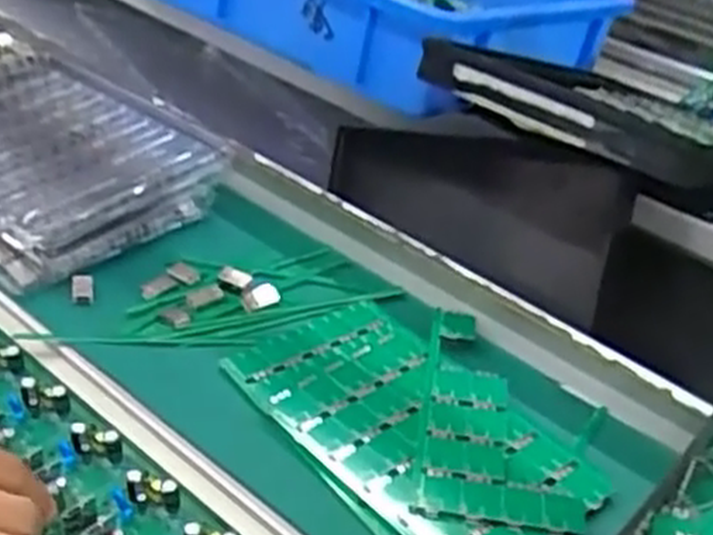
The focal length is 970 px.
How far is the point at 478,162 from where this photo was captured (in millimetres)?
710

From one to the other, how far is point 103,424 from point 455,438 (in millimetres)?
196

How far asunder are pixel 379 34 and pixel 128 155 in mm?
196

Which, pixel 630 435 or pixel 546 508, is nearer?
pixel 546 508

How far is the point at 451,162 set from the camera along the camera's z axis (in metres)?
0.717

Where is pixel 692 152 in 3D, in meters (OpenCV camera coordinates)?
(0.187, -0.063, 0.560)

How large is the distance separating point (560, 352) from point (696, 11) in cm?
75.3

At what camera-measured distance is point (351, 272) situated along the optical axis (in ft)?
2.167

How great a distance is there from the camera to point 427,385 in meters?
0.552

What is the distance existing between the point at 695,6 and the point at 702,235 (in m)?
0.613

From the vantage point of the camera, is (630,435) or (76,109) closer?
(630,435)

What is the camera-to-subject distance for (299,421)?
53.1cm

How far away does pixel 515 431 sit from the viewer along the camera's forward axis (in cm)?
52.9

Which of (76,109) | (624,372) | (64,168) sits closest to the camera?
(624,372)

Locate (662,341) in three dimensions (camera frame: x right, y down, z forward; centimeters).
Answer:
(20.9, 5.2, 67.3)

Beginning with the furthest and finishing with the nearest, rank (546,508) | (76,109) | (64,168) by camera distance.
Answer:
(76,109)
(64,168)
(546,508)

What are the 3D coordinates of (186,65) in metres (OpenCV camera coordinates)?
(-0.183, -0.215, 1.067)

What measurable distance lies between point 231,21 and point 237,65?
0.657ft

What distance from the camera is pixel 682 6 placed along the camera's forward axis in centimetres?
115.8

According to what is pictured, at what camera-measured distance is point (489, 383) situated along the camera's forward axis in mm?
558

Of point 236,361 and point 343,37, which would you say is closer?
point 236,361

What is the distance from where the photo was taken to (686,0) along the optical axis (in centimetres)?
116.0

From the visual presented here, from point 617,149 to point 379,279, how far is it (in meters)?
0.171
